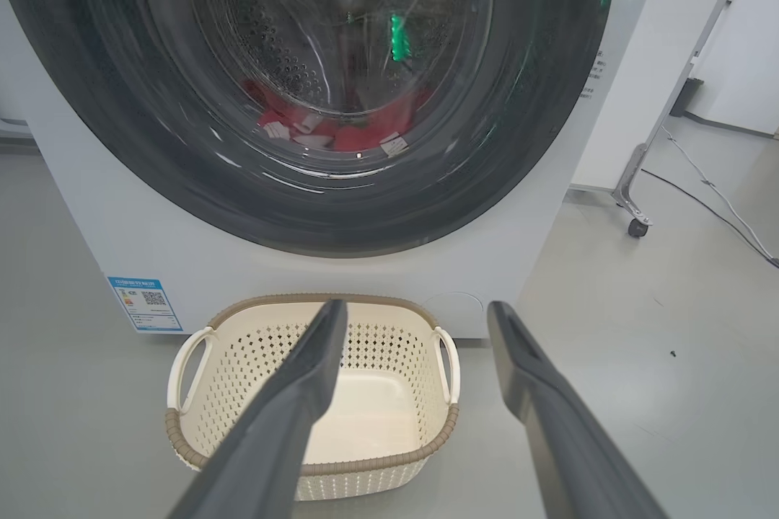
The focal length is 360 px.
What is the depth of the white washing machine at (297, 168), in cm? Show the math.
True size ≈ 57.5 cm
Edges: (50, 168), (574, 168)
Size in the image = 574 - 50 = 524 px
Depth = focal length × true size / size in the image = 360 × 57.5 / 524 = 39.5 cm
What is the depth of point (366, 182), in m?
0.39
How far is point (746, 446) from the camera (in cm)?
55.9
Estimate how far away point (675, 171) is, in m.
1.65
